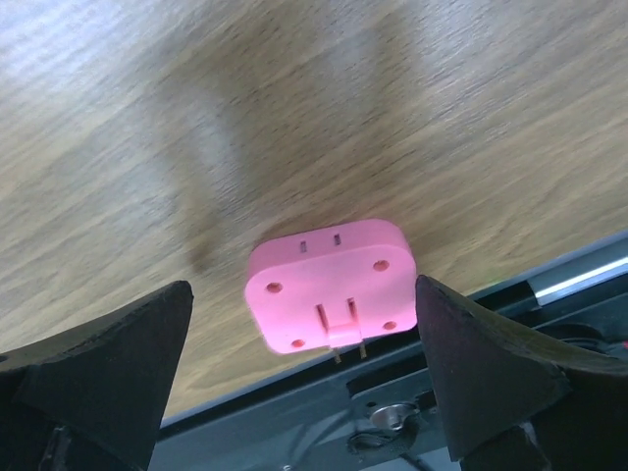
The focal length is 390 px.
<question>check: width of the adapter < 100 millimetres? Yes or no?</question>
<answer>yes</answer>
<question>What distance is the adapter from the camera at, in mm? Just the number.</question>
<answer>142</answer>
